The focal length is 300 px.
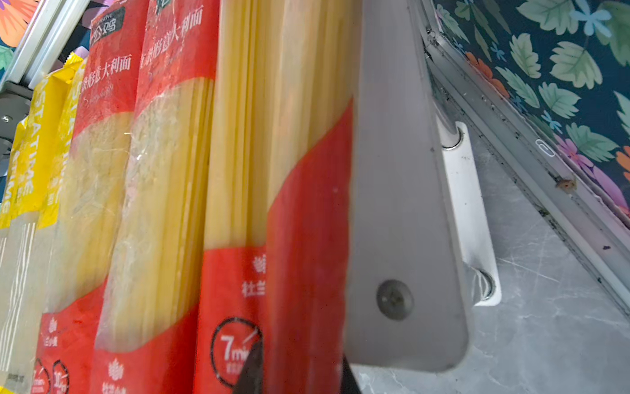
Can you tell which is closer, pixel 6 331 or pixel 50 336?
pixel 50 336

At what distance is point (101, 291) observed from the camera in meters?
0.154

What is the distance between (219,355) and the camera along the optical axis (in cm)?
9.4

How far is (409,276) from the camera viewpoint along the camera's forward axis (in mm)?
101

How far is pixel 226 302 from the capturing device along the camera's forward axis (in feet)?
0.314

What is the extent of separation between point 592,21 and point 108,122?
330 mm

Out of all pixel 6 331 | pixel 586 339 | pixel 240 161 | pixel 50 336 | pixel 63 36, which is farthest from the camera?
pixel 586 339

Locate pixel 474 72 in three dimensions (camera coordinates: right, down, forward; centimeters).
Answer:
(24.1, -17.8, 47.2)

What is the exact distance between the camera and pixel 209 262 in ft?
0.330

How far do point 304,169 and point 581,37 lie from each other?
27.9 centimetres

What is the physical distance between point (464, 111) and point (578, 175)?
0.155 m

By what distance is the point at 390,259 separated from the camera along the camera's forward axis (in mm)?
104

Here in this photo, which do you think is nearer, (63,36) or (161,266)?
(161,266)

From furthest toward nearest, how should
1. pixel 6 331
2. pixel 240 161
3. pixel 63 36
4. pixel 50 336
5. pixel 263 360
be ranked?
1. pixel 63 36
2. pixel 6 331
3. pixel 50 336
4. pixel 240 161
5. pixel 263 360

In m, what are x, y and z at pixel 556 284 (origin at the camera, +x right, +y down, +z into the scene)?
(0.264, 0.090, 0.356)

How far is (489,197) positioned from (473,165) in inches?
2.62

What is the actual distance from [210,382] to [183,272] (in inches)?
1.48

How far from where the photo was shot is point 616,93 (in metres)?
0.249

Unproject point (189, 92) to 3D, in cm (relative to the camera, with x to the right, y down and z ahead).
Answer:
(-5.5, -4.3, 12.6)

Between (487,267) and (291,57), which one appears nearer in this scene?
(291,57)

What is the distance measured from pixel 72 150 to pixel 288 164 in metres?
0.201

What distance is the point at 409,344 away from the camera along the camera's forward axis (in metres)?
0.098

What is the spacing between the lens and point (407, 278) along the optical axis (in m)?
0.101
